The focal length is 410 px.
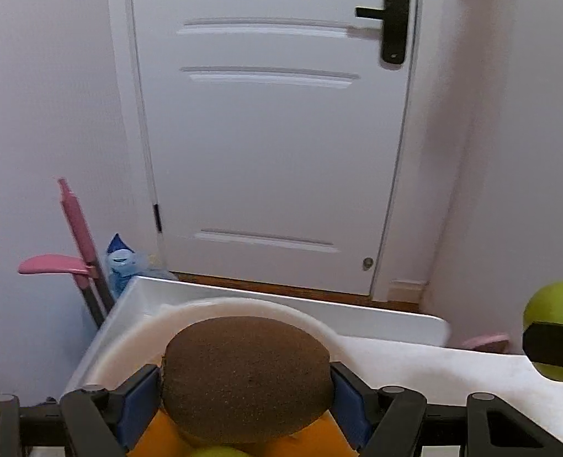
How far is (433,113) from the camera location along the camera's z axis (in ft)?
3.431

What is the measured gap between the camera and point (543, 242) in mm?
615

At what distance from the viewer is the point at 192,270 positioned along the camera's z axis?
1.491 m

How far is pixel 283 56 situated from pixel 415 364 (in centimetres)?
91.4

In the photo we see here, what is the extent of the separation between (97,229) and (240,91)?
1.829 ft

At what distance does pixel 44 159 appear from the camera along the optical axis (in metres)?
0.813

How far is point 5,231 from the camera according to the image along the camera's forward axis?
2.301ft

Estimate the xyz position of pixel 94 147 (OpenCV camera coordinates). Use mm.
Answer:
(-499, -232, 1021)

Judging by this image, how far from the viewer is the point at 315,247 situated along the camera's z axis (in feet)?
4.456

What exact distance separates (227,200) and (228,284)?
0.340 meters

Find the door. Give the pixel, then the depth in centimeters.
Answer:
(271, 89), 108.1 centimeters

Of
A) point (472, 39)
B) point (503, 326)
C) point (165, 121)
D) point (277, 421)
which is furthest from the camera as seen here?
point (165, 121)

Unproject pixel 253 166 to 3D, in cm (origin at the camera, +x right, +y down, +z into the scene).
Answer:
(-8.1, -18.5, 121.9)

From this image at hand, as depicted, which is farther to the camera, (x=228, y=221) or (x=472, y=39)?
(x=228, y=221)

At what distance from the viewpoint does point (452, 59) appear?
0.952 metres

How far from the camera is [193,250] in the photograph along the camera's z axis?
56.58 inches

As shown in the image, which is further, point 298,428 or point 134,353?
point 134,353

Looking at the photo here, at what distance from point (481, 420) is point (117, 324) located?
284mm
